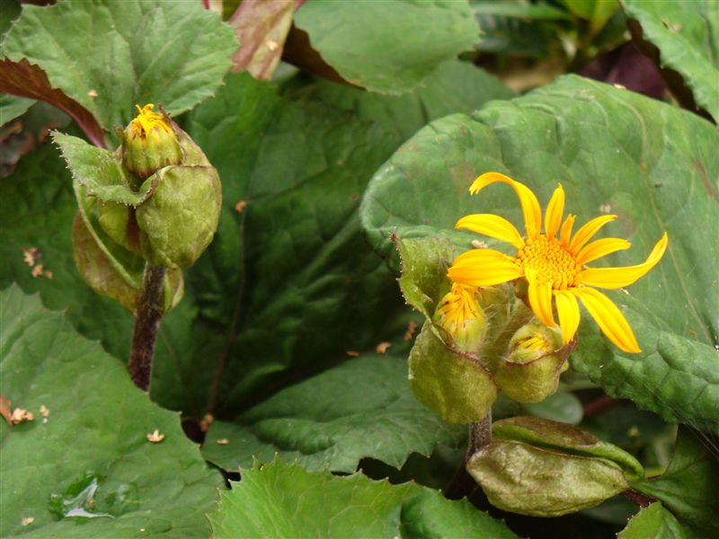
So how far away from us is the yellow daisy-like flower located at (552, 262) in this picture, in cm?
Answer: 41.6 cm.
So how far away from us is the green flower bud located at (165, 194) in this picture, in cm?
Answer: 42.3 cm.
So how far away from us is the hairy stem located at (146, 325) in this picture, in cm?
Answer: 48.4 cm.
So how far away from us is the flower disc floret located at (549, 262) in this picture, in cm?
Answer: 41.5 cm.
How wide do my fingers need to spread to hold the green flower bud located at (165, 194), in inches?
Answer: 1.5 in.
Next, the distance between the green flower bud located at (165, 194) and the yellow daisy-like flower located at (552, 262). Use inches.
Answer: 4.8 in.
